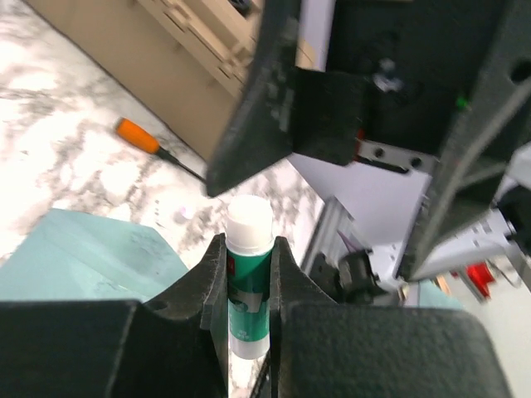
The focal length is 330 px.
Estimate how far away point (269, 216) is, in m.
0.12
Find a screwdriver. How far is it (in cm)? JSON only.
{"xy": [128, 130], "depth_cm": 47.2}
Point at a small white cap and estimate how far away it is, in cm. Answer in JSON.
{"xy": [250, 219], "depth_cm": 11.8}
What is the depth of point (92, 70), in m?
0.50
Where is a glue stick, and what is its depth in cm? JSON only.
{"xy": [250, 240], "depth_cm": 12.0}
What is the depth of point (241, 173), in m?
0.16
